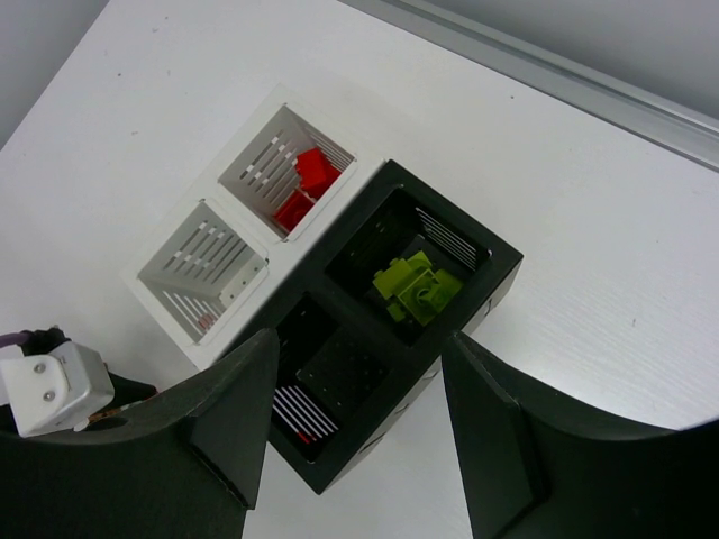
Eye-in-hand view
The fingertips would draw even with the black bin at (x=500, y=270) after a forward move of 9.2 cm.
To be level with the white bin at (x=264, y=163), the gripper must still advance 21.3 cm.
Lining my fingers up with the black bin at (x=500, y=270) takes a sideways move of 8.2 cm right.
